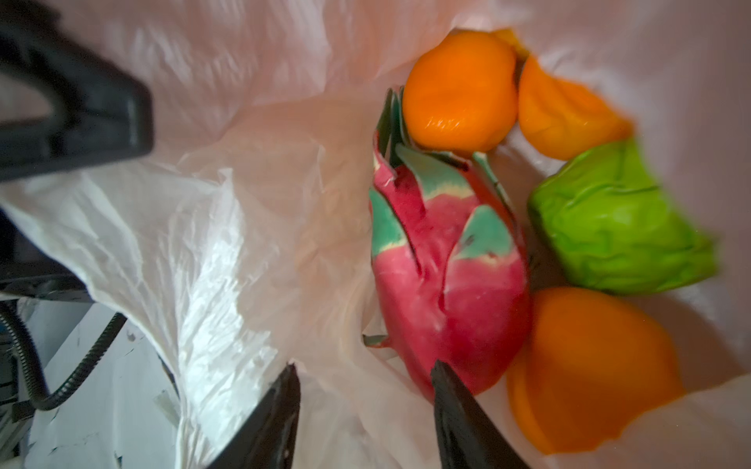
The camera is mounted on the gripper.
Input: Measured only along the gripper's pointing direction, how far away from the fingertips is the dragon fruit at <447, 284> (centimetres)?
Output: 2.6
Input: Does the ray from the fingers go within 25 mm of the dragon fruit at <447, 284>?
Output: Nope.
